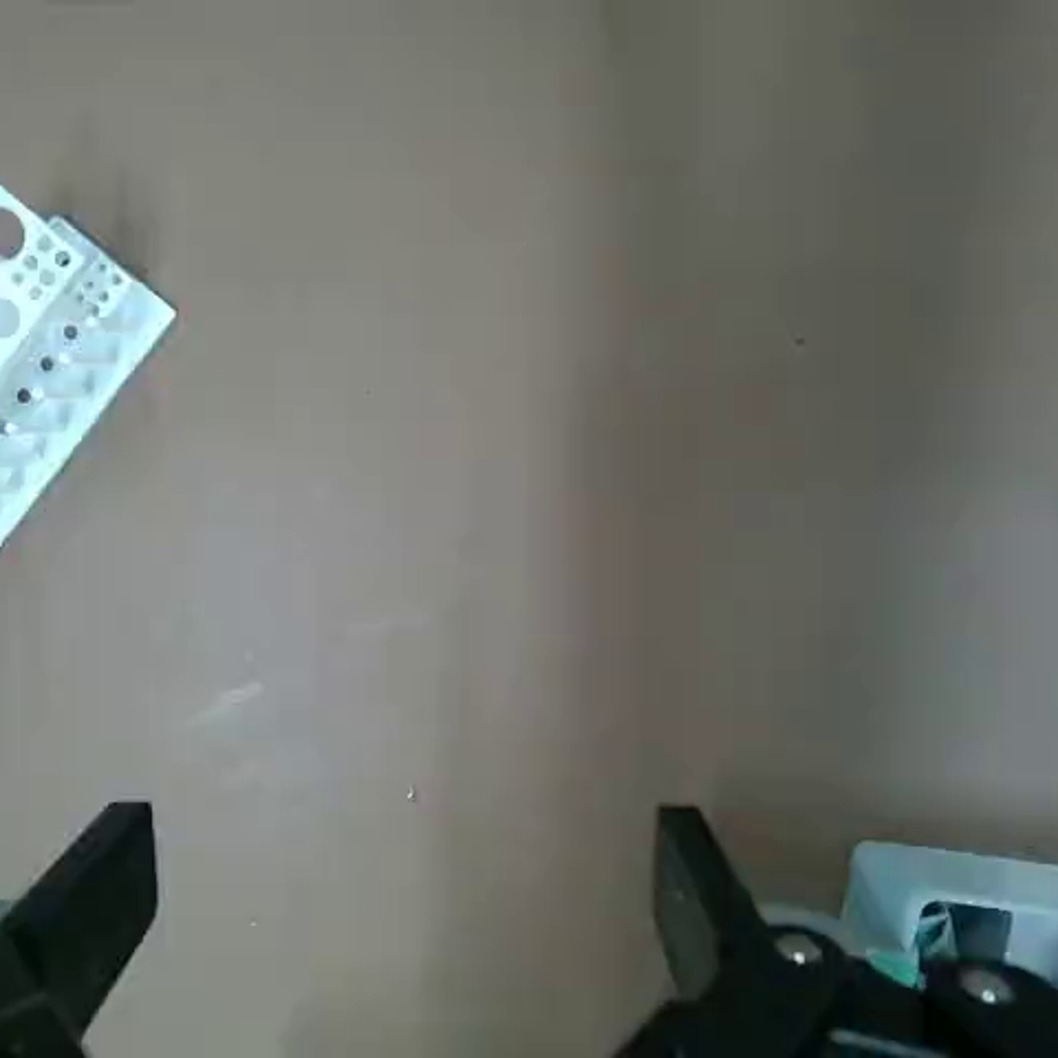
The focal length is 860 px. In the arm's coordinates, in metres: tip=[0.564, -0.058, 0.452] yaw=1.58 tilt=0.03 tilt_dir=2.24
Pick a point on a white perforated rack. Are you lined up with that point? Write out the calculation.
White perforated rack: at (18, 329)
Spot straight below the gripper: (441, 542)
Gap right in the image ≈ -0.242 m
Gap up in the image ≈ 0.135 m
Image right, in the arm's axes = (cos(yaw), sin(yaw)) = (cos(1.58), sin(1.58)) = (-0.009, 1.000)
Image up, in the arm's axes = (-sin(yaw), cos(yaw)) = (-1.000, -0.009)
Move = gap right × image right + gap up × image up = -0.242 × (-0.009, 1.000) + 0.135 × (-1.000, -0.009) = (-0.133, -0.243) m
New position = tip + move = (0.564, -0.058) + (-0.133, -0.243) = (0.431, -0.301) m
Length of the move = √((-0.133)² + (-0.243)²) = 0.277 m
Lined up (within 0.02 m)? 0.277 ≥ 0.02, so no
